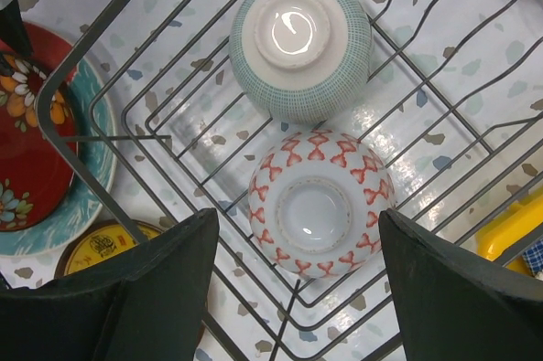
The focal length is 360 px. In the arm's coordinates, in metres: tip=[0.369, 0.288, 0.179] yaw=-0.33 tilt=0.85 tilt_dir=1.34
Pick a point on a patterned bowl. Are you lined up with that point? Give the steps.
Patterned bowl: pixel (320, 190)
Spot straight below the gripper: (312, 198)
Error right in the picture ≈ 0.005 m
Error up in the picture ≈ 0.005 m
Picture right, in the arm's axes = (cos(yaw), sin(yaw)) = (cos(-0.33), sin(-0.33)) = (0.946, -0.324)
Picture up, in the arm's axes = (-sin(yaw), cos(yaw)) = (0.324, 0.946)
Move = error right · picture right + error up · picture up = 0.005 · (0.946, -0.324) + 0.005 · (0.324, 0.946) = (0.006, 0.003) m
Target = tip + move = (0.369, 0.288) + (0.006, 0.003) = (0.375, 0.291) m
Distance to move = √(0.006² + 0.003²) = 0.007 m
Lined up (within 0.02 m)? 0.007 < 0.02, so yes
